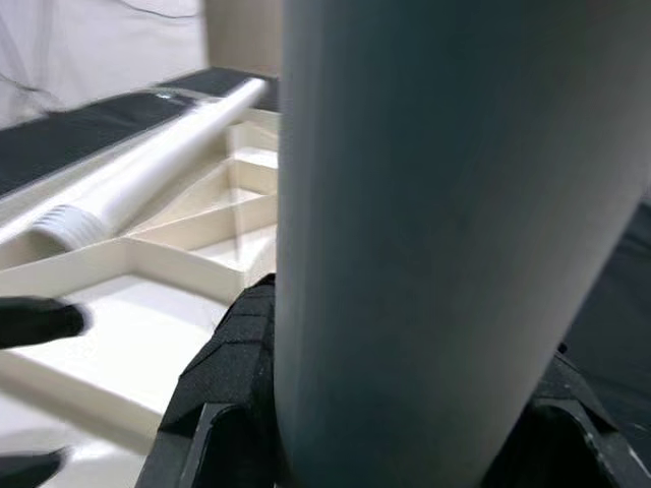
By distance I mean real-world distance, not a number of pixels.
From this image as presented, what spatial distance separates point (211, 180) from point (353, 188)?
0.387 metres

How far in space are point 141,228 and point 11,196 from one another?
0.513ft

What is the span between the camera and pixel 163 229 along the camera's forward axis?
1.087 ft

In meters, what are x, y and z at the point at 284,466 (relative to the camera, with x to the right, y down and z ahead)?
(-0.007, 0.035, 0.064)

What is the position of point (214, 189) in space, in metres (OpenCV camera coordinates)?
(-0.115, -0.051, 0.418)

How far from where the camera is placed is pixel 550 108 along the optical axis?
4.4 centimetres

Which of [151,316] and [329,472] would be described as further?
[151,316]

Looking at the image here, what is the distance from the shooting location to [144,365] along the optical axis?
0.254 m

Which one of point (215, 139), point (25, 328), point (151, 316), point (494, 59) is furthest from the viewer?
point (215, 139)

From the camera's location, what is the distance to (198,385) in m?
0.062

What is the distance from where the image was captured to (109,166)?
402 millimetres

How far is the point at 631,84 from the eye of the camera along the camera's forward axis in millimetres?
44

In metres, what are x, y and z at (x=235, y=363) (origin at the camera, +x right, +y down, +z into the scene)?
(-0.014, 0.019, 0.064)

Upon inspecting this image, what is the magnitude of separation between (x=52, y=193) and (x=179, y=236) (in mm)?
165

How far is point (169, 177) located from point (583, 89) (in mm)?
428

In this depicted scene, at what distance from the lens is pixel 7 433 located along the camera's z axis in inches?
8.20

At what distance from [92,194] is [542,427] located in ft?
1.302

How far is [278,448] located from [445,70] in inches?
2.27

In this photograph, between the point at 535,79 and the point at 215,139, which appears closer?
the point at 535,79

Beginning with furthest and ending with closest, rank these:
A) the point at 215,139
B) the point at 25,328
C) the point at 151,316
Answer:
the point at 215,139, the point at 151,316, the point at 25,328

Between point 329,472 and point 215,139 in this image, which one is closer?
point 329,472

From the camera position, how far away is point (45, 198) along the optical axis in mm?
393

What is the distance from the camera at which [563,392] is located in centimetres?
6.3
